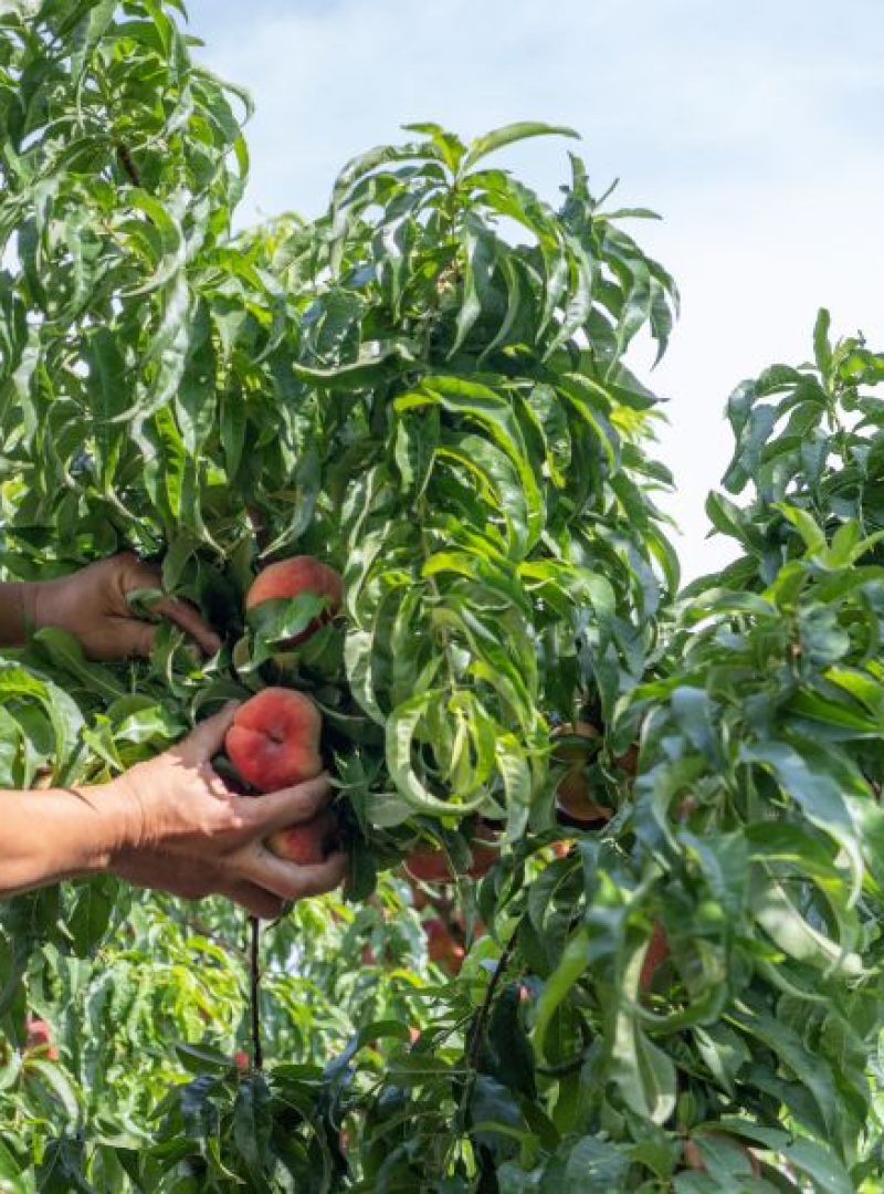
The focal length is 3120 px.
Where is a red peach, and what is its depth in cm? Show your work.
Position in the image: (275, 740)
Opposite edges: (260, 791), (291, 689)
Span in the image = sqrt((291 - 260)**2 + (791 - 689)**2) = 107 px
Actual span ~ 7.0 cm
Depth = focal length * actual span / span in the image = 3120 * 7.0 / 107 = 204.1 cm
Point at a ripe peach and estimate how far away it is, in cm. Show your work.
Position in the image: (575, 774)
Opposite edges: (569, 722), (582, 824)
Span in the image = sqrt((582 - 569)**2 + (824 - 722)**2) = 103 px
Actual span ~ 7.0 cm
Depth = focal length * actual span / span in the image = 3120 * 7.0 / 103 = 212.0 cm
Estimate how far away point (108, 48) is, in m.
2.159
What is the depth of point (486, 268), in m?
2.001
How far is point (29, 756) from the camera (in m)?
2.024
